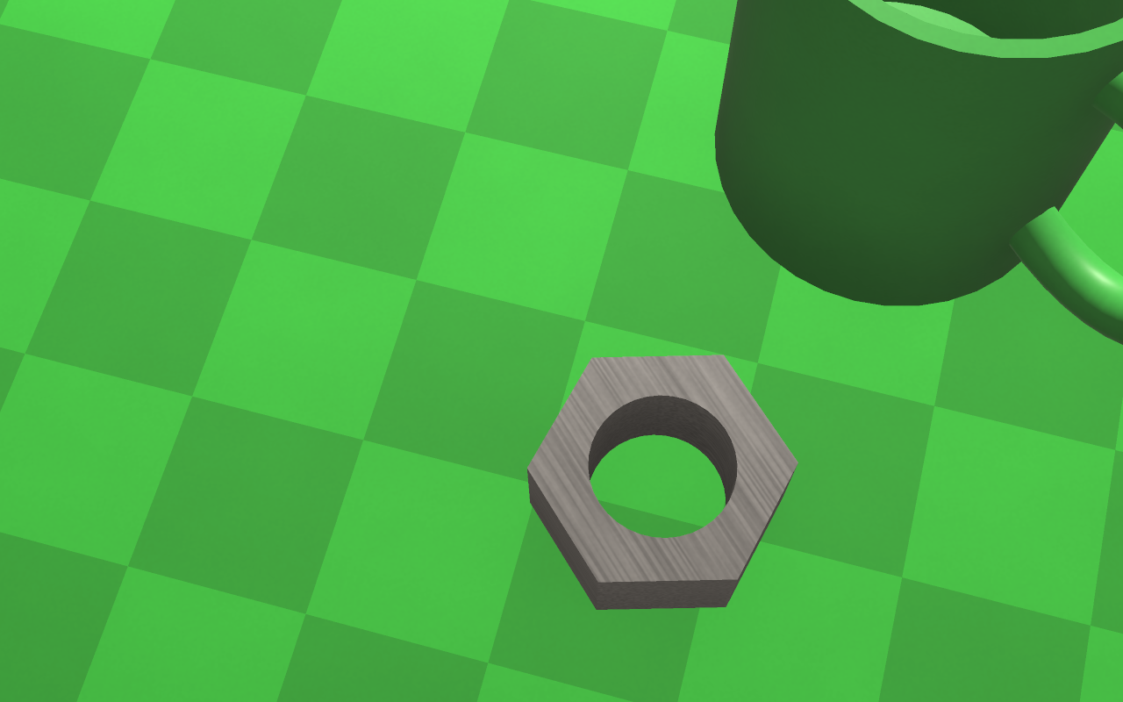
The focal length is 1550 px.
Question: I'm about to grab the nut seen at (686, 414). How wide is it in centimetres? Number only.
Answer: 4.3

